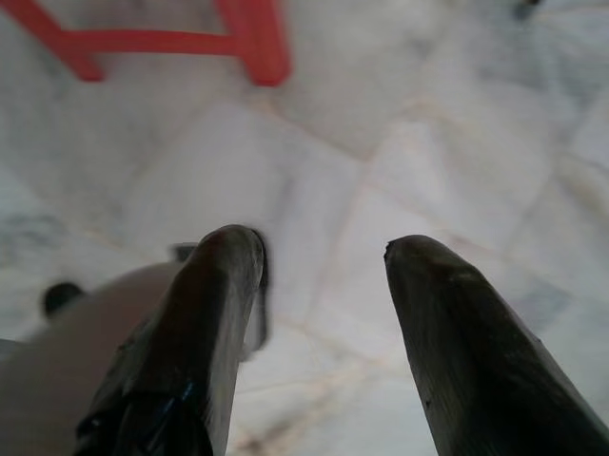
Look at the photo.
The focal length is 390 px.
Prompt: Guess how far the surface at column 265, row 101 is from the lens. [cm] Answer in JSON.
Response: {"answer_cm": 62}

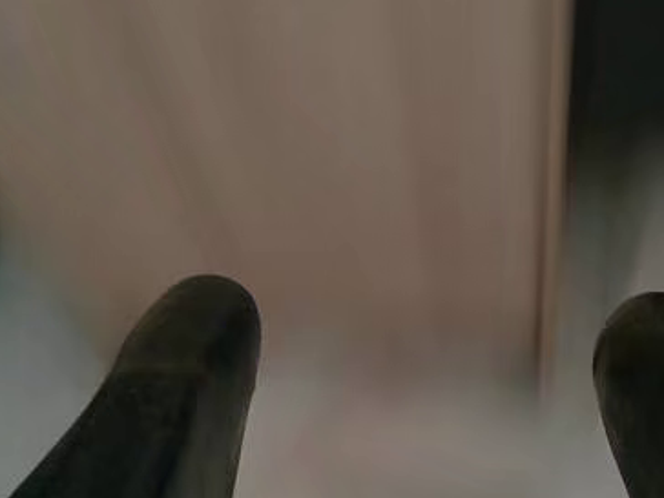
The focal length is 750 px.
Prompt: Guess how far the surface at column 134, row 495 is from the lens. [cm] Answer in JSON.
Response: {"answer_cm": 6}

